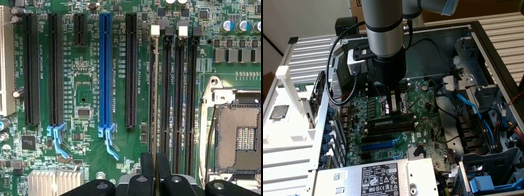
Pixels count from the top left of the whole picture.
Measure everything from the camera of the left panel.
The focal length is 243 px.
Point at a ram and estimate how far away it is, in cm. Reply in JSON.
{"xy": [153, 98], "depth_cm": 19.9}
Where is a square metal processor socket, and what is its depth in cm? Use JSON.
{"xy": [247, 139], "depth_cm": 20.1}
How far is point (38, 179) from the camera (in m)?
0.202
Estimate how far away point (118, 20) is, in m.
0.198
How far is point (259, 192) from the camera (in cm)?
19.5
